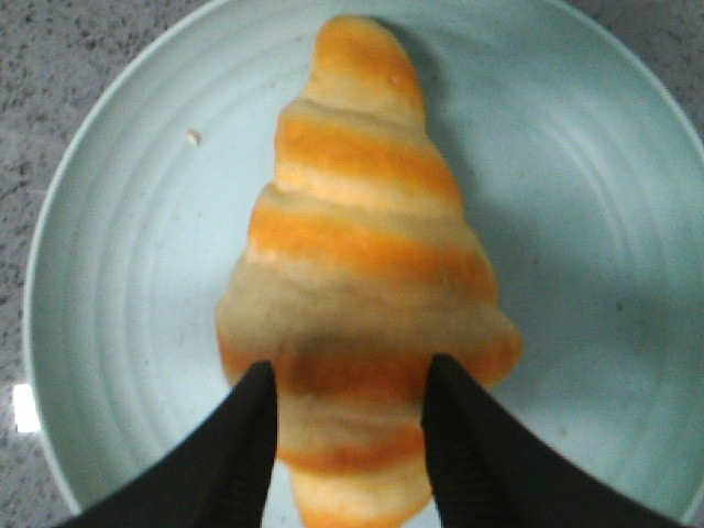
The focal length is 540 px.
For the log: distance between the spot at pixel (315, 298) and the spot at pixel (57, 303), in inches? roughly 3.3in
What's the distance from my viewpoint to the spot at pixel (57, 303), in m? roughly 0.162m
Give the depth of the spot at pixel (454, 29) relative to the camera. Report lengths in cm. roughly 16.6cm
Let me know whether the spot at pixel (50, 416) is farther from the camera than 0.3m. no
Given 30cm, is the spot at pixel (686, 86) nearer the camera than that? yes
